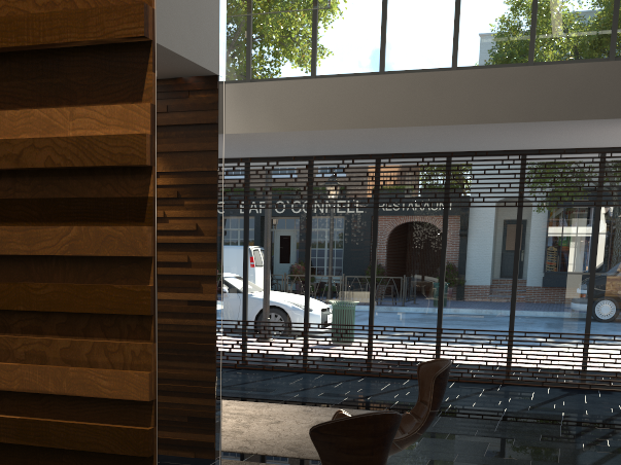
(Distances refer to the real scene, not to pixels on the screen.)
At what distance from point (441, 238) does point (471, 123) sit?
8.51 feet

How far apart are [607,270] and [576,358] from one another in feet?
3.56

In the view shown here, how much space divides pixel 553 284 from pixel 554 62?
2528 millimetres

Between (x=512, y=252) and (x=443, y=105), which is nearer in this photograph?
(x=443, y=105)

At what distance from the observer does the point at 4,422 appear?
1.49m

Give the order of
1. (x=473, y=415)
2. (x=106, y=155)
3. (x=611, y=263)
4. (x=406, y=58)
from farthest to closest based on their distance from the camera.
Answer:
(x=406, y=58) > (x=611, y=263) > (x=473, y=415) > (x=106, y=155)

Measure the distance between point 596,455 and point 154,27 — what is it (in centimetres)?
660

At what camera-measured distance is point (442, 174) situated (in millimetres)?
11403

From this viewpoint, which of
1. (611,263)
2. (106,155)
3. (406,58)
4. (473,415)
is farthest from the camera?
(406,58)

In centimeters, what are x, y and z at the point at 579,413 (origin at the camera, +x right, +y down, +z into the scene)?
(275, 184, 919)

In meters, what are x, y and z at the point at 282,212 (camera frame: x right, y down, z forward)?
(-0.37, -0.25, 12.01)

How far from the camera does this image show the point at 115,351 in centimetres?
145

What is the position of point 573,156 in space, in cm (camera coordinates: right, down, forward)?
(303, -81, 1109)

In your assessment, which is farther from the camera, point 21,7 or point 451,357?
point 451,357

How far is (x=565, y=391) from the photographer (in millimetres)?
10717

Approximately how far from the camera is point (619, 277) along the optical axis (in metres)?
10.9

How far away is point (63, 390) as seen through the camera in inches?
57.5

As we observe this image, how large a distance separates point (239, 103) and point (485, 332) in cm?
418

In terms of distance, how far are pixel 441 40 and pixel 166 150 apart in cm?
1042

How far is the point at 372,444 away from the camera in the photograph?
360 centimetres

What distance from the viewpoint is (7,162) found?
1.49 meters

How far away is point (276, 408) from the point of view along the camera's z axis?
8.89 m
